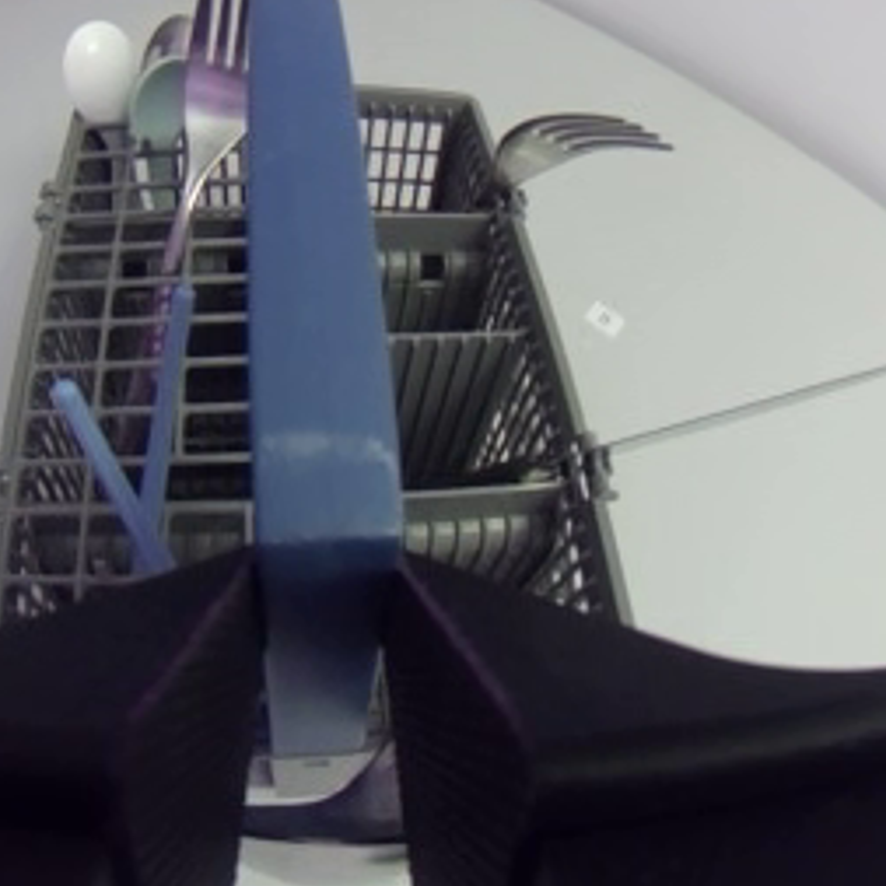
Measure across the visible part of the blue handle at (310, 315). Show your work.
True size ≈ 1.8 cm
Edge pixels: (249, 318), (382, 313)
Apparent size = sqrt((382 - 249)^2 + (318 - 313)^2) = 133 px
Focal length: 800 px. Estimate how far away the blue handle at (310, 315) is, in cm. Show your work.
Distance from the camera = focal length * true size / apparent size = 800 * 1.8 / 133 = 10.8 cm
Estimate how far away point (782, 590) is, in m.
0.300
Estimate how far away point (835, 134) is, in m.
0.485
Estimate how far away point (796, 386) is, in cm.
36.7
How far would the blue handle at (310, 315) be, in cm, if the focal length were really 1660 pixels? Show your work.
Distance from the camera = focal length * true size / apparent size = 1660 * 1.8 / 133 = 22.5 cm
